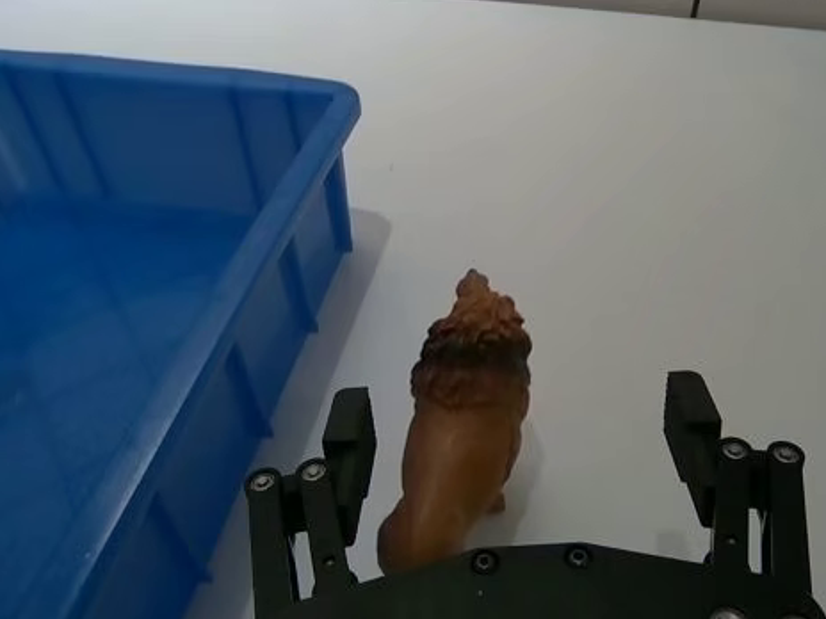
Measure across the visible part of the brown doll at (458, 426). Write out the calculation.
Actual span ≈ 3.0 cm
Endpoints: (413, 418), (519, 439)
Span in pixels = √((519 - 413)² + (439 - 418)²) = 108 px
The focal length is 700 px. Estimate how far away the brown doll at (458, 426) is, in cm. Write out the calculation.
Distance from the camera = focal length × actual span / span in pixels = 700 × 3.0 / 108 = 19.4 cm
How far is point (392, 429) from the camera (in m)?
0.245
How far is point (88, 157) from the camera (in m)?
0.309
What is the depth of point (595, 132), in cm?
39.3
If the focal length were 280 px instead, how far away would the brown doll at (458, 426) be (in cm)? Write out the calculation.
Distance from the camera = focal length × actual span / span in pixels = 280 × 3.0 / 108 = 7.8 cm
